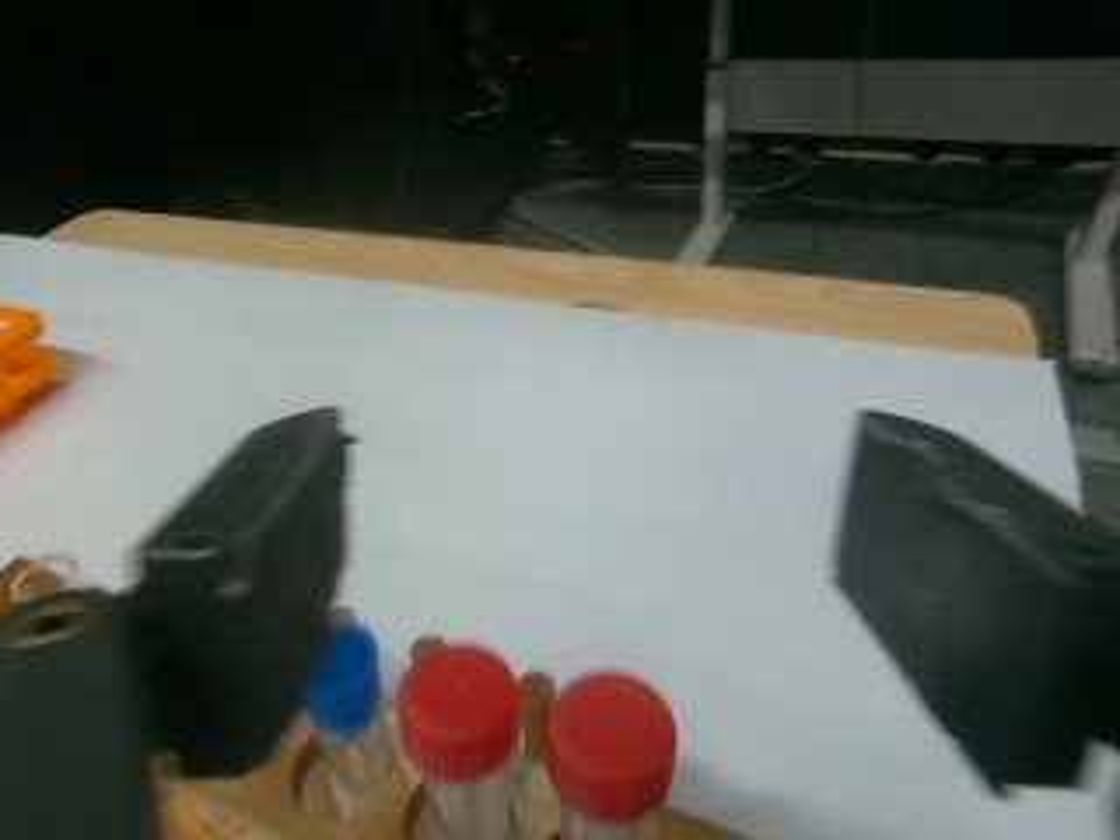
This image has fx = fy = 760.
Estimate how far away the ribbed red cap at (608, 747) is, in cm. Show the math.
Real size ≈ 1.7 cm
Opposite edges: (551, 747), (673, 747)
Size in the image = 673 − 551 = 122 px
Depth = focal length × real size ÷ size in the image = 760 × 1.7 ÷ 122 = 10.6 cm
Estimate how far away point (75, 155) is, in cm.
146.1
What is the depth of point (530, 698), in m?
0.19
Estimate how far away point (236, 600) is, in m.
0.07
